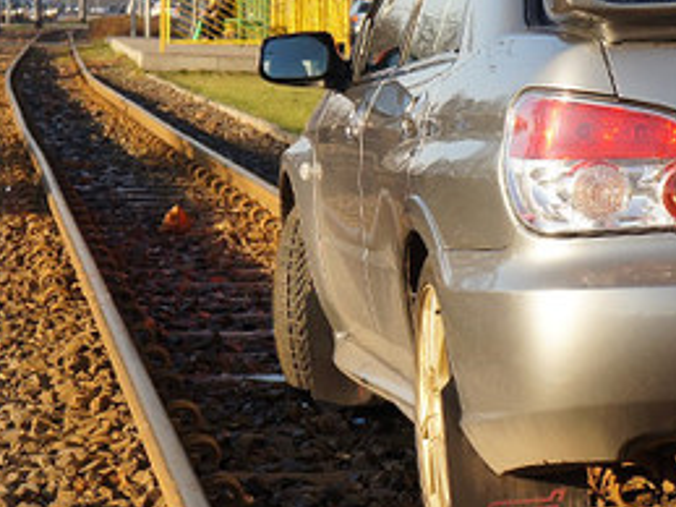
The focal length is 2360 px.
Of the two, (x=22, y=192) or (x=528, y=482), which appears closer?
(x=528, y=482)

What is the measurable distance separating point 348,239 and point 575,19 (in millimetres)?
1716

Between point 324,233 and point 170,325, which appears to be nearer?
point 324,233

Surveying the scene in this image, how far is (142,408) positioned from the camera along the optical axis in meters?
6.78

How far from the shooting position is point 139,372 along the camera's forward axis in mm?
7408

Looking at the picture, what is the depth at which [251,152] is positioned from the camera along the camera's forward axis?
1949 cm

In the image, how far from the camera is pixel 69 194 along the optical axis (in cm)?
1525

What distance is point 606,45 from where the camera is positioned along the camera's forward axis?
4377mm

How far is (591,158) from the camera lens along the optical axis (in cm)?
431

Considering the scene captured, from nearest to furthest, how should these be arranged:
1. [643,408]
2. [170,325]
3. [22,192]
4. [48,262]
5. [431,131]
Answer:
[643,408] < [431,131] < [170,325] < [48,262] < [22,192]

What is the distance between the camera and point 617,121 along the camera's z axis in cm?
429

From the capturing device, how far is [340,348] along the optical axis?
6.48 meters

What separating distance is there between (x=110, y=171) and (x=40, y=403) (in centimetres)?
1029

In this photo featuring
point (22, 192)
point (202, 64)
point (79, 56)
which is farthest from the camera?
point (79, 56)

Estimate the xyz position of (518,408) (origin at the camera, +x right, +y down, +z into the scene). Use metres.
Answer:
(0.34, 0.29, 4.43)

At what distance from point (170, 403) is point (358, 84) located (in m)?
1.27

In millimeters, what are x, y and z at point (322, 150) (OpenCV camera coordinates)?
(-44, -289, 6655)

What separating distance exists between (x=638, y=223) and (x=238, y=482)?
2.03 metres

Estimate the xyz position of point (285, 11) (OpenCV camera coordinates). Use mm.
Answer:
(-891, -4103, 40246)

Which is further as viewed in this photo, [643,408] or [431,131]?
[431,131]

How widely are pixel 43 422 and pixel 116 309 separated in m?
1.78

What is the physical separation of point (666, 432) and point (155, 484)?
2.13 metres

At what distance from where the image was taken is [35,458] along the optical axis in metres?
6.74
